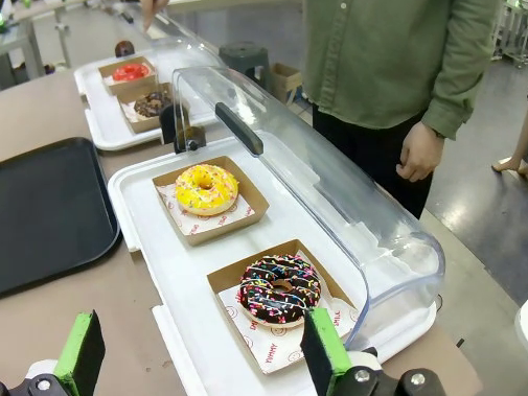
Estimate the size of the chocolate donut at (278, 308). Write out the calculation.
Physical span ≈ 9.2 cm
Edges: (239, 290), (320, 290)
Apparent span = 320 - 239 = 81 px
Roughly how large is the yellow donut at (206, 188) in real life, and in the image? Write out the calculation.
Physical span ≈ 9.0 cm
Edges: (176, 190), (237, 190)
Apparent span = 237 - 176 = 61 px
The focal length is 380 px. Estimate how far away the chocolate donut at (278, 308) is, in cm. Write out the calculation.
Distance = focal length × physical span / apparent span = 380 × 9.2 / 81 = 43.2 cm
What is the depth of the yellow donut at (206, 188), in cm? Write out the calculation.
Distance = focal length × physical span / apparent span = 380 × 9.0 / 61 = 56.1 cm
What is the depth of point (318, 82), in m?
0.685
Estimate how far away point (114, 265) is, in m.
0.499
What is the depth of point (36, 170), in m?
0.667
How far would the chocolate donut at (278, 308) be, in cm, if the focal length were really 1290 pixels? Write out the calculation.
Distance = focal length × physical span / apparent span = 1290 × 9.2 / 81 = 146.5 cm
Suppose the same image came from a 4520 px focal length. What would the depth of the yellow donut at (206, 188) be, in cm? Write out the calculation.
Distance = focal length × physical span / apparent span = 4520 × 9.0 / 61 = 666.9 cm
